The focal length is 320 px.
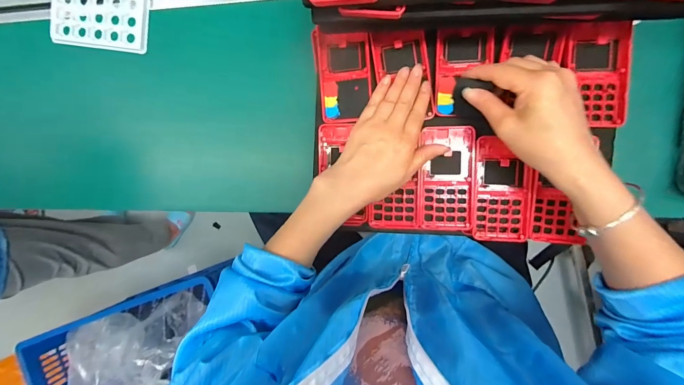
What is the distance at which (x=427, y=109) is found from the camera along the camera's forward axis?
1.256ft

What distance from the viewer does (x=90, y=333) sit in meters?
1.110

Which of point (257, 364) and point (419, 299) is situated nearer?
point (257, 364)

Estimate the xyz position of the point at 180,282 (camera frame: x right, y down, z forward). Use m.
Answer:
(-0.616, 0.344, 1.227)

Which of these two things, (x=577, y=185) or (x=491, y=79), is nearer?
(x=577, y=185)

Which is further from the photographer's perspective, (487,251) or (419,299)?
(487,251)

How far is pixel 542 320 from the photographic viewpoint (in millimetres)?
493

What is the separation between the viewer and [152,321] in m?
1.139

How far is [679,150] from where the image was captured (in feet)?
1.265

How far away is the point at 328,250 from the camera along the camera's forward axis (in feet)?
2.167

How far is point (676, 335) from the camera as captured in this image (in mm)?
288

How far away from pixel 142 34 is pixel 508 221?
1.898 ft

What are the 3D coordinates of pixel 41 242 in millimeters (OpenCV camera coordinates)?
(-749, 125, 805)

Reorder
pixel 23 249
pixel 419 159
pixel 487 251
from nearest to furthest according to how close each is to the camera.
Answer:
pixel 419 159
pixel 487 251
pixel 23 249

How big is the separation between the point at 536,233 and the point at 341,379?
282 millimetres

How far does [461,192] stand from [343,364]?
0.243 m

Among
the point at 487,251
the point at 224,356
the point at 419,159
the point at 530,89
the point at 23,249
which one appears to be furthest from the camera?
the point at 23,249

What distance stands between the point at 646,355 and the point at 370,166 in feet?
0.959

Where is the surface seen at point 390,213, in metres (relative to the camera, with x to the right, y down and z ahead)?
(0.061, 0.026, 0.408)

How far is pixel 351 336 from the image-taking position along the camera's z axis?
26.8 cm

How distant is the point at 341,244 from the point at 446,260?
236 mm

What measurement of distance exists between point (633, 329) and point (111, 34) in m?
0.763

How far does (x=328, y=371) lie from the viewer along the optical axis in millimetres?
243
